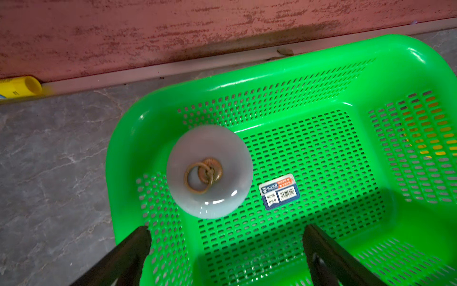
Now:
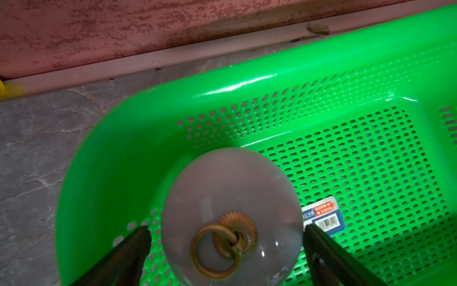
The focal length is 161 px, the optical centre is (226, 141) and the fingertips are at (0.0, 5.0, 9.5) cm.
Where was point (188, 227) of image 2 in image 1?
[183, 166]
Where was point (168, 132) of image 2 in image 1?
[171, 116]
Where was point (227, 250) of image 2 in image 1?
[205, 178]
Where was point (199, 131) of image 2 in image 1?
[192, 118]
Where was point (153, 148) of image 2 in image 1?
[161, 126]
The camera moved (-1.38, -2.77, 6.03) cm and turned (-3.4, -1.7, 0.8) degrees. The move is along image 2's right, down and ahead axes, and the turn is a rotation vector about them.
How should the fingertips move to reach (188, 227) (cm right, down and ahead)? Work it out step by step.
Same point in image 1: (183, 166)
Lens distortion: small
With the camera's turn undone = (183, 166) rotated by (3.4, 1.7, -0.8) degrees = (189, 157)
Shift in y = 157 - 227 = -70 px
Pixels from centre = 157 - 141 = 16 px
Depth = (focal length · move down - pixels from centre · move ahead) / shift = (161 · (-2.77) - 16 · 6.03) / (-70) = (-445.97 - 96.48) / (-70) = -542.45 / (-70) = 7.7 cm
Right of the camera ≈ -1.8 cm
Down from the camera ≈ 3.9 cm
From the fingertips = (right, down, depth) - fingertips = (-1.8, 3.9, 7.7) - (0.0, 5.0, 9.5) = (-1.8, -1.1, -1.8) cm
If I closed now, would that point be between the fingertips? no
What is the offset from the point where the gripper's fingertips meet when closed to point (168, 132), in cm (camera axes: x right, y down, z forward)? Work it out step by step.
Same point in image 1: (171, 116)
Lens distortion: small
With the camera's turn undone = (171, 116) rotated by (3.4, 1.7, -0.8) degrees = (175, 107)
Shift in y = 107 - 132 = -25 px
Pixels from centre = 107 - 141 = -34 px
Depth = (focal length · move down - pixels from centre · move ahead) / shift = (161 · (-2.77) - (-34) · 6.03) / (-25) = (-445.97 - (-205.02)) / (-25) = -240.95 / (-25) = 9.6 cm
Right of the camera = (x - centre x) · depth / focal length = (168 - 226) · 9.6 / 161 = -3.5 cm
Down from the camera = (y - centre y) · depth / focal length = (132 - 141) · 9.6 / 161 = -0.5 cm
From the fingertips = (right, down, depth) - fingertips = (-3.5, -0.5, 9.6) - (0.0, 5.0, 9.5) = (-3.5, -5.5, 0.1) cm
If I closed now, would that point be between the fingertips? no
